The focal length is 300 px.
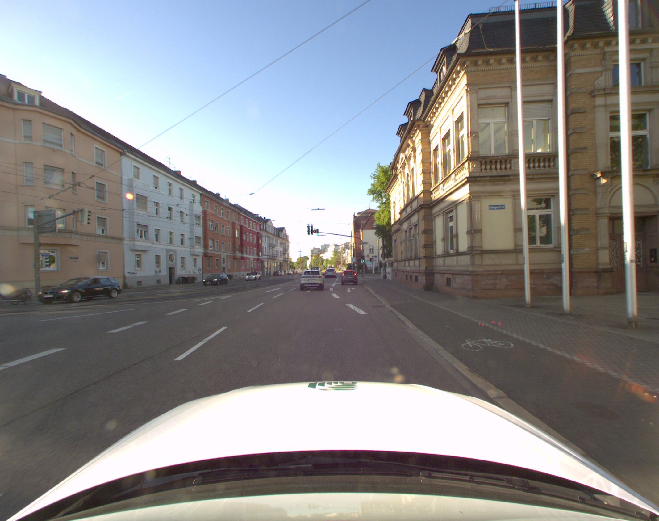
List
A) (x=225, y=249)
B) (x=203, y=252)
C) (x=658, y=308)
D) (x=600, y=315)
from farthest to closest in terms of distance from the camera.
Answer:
(x=225, y=249) → (x=203, y=252) → (x=658, y=308) → (x=600, y=315)

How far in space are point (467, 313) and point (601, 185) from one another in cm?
840

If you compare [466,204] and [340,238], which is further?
[340,238]

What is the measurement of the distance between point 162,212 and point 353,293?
32.8m

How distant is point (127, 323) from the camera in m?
8.55

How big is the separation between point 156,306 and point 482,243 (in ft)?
46.2

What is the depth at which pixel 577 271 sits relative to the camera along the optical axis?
11.9m

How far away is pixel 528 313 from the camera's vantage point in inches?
328

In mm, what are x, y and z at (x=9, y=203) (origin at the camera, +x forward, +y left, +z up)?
(23235, 24808, 4368)

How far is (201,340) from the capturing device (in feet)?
20.7

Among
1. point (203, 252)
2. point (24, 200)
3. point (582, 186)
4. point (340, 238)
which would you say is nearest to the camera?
point (582, 186)

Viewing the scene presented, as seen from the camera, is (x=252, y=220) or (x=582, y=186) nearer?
(x=582, y=186)

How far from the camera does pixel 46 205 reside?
24362 millimetres

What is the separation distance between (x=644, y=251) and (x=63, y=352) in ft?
63.0

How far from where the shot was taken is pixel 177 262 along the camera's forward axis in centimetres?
4278

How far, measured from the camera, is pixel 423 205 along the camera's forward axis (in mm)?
17949

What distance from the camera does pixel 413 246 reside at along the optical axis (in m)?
20.9

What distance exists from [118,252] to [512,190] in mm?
35656

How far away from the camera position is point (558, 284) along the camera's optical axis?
12.4 meters

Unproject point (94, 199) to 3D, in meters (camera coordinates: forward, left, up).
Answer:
(28.91, 22.67, 5.72)

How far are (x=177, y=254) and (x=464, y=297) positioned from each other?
40669 mm

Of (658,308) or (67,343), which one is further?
(658,308)

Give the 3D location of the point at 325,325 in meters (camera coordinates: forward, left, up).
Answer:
(7.99, 0.12, -1.71)
